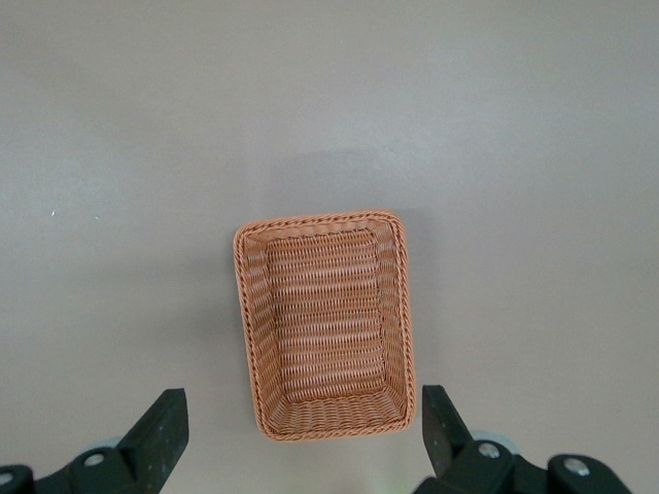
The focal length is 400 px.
The real-world width of the reddish-brown basket is close to 9.5 inches.
The z-distance from the camera to the reddish-brown basket is 24.8 inches.
